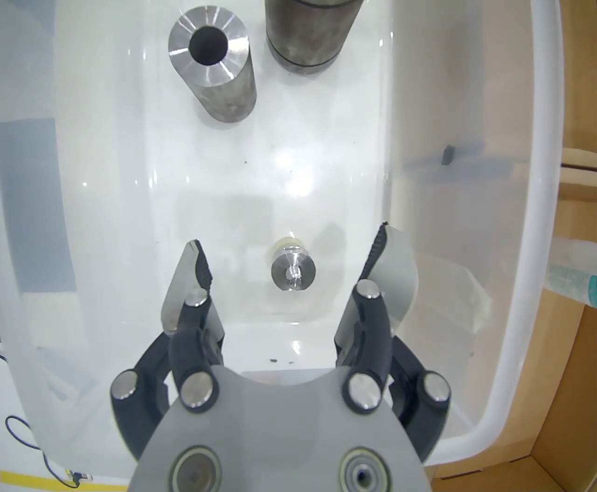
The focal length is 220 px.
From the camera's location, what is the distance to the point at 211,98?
0.375ft

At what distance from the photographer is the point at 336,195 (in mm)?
162

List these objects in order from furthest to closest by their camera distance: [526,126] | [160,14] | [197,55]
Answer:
[160,14], [197,55], [526,126]

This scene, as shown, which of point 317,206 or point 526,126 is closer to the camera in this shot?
point 526,126

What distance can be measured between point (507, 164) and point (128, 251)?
8.65 inches

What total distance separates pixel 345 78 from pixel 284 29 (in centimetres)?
5.6

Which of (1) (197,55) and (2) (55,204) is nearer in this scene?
(1) (197,55)

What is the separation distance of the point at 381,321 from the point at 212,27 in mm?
144

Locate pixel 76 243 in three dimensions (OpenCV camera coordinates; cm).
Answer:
(-15.9, 0.7, 15.4)

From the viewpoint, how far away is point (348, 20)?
0.347 ft

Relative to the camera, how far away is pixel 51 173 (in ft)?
0.48

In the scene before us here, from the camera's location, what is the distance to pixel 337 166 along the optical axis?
0.16 metres

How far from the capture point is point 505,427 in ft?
0.69

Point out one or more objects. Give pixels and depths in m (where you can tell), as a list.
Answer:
- bright hollow cylinder (215, 71): 0.100 m
- clear plastic tub (544, 185)
- thicker dark cylinder (308, 32): 0.108 m
- small shiny metal stud (292, 270)

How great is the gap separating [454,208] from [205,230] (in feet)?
0.50

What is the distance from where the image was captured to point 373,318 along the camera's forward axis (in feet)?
0.26

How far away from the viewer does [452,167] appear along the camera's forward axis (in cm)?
10.7

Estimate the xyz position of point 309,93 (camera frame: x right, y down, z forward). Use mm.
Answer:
(11, -96, 150)
